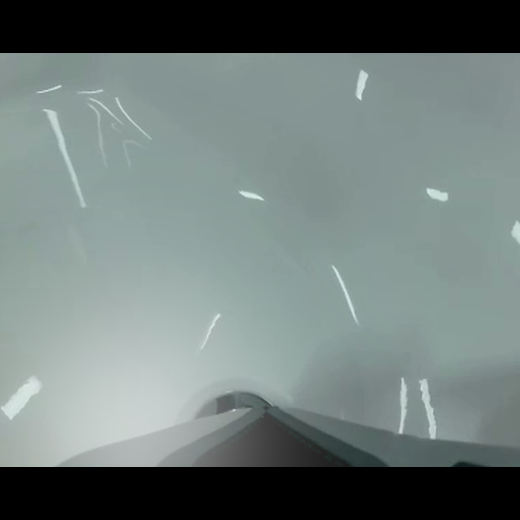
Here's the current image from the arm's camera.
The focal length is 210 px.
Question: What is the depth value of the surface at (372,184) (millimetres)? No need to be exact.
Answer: 188 millimetres

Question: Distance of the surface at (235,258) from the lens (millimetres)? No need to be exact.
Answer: 176 millimetres

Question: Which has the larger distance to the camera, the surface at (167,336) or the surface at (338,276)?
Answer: the surface at (338,276)

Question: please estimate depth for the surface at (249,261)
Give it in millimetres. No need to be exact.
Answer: 177 millimetres

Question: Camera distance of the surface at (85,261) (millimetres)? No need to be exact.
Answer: 146 millimetres

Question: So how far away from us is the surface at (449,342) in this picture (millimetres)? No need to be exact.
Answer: 144 millimetres

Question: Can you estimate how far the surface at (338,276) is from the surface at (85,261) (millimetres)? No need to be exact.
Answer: 217 millimetres

